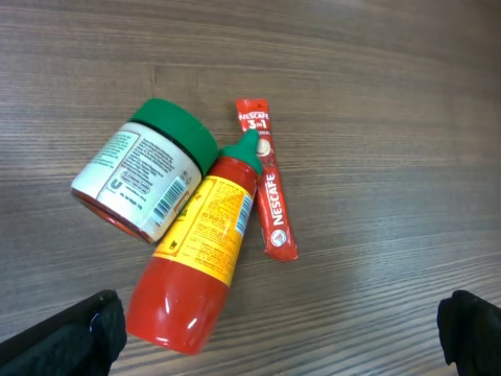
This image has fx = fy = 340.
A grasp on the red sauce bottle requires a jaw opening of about 49 mm.
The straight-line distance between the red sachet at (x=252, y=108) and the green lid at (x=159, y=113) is 108 mm.
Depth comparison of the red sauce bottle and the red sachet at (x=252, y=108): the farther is the red sachet.
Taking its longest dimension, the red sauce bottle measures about 178 mm.
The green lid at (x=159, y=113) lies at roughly 226 mm from the camera.
